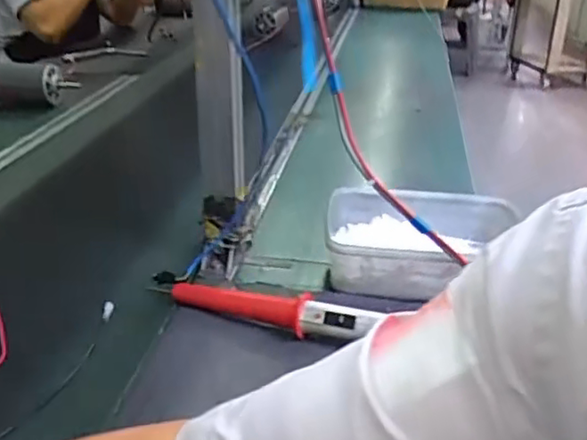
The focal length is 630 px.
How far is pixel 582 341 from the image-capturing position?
19.8cm

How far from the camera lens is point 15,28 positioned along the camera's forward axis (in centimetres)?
205.0

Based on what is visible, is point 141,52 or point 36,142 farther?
point 141,52

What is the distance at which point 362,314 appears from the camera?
59.3cm

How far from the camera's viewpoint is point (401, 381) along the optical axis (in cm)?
23.6

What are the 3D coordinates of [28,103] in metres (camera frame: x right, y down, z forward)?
(-0.600, -0.262, 1.418)

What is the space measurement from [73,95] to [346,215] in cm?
89.1

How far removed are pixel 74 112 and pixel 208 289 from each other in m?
0.847

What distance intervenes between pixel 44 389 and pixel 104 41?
1658mm

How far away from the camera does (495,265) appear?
0.229m

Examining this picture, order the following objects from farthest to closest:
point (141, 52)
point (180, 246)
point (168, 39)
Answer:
1. point (168, 39)
2. point (141, 52)
3. point (180, 246)

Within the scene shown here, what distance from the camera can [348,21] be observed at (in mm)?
2301

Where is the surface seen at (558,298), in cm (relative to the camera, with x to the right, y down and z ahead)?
(8.7, 2.6, 20.6)

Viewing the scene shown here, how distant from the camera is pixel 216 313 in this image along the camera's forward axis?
653 mm

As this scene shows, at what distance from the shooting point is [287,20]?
2138mm

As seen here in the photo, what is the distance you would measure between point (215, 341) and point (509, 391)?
16.81 inches

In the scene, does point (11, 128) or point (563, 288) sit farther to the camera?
point (11, 128)

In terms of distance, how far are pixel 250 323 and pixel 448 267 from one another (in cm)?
21.3

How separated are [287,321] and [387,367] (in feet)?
1.261

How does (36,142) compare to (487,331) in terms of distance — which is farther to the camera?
(36,142)

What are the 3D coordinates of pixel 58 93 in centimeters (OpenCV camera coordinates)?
(-52.2, -28.0, 139.5)

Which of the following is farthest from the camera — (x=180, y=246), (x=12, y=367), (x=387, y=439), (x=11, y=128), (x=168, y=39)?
(x=168, y=39)

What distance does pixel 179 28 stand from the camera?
2416 millimetres
